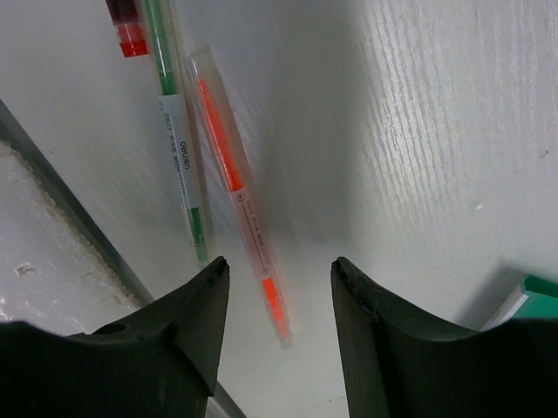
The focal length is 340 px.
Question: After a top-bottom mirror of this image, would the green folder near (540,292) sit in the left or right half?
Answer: Right

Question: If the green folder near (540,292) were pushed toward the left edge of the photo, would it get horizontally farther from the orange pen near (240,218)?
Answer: No

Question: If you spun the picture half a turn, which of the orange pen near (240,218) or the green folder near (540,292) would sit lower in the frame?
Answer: The orange pen

